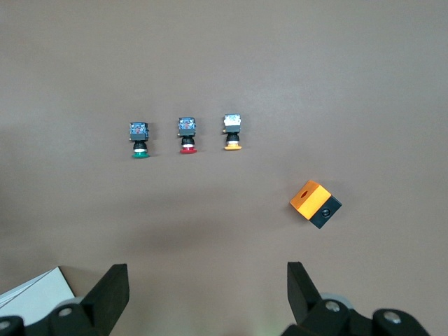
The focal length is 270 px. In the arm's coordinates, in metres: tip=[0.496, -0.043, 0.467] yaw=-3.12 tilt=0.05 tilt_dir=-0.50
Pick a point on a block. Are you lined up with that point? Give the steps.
Block: pixel (316, 204)
Going straight down, the gripper lands at: (227, 175)
Gap right in the image ≈ 0.188 m
Gap up in the image ≈ -0.054 m
Image right, in the arm's axes = (cos(yaw), sin(yaw)) = (cos(-3.12), sin(-3.12)) = (-1.000, -0.022)
Image up, in the arm's axes = (-sin(yaw), cos(yaw)) = (0.022, -1.000)
Move = gap right × image right + gap up × image up = 0.188 × (-1.000, -0.022) + (-0.054) × (0.022, -1.000) = (-0.189, 0.050) m
Goal = tip + move = (0.496, -0.043) + (-0.189, 0.050) = (0.307, 0.007) m
Length of the move = √((-0.189)² + 0.050²) = 0.196 m
Lined up (within 0.02 m)? 0.196 ≥ 0.02, so no
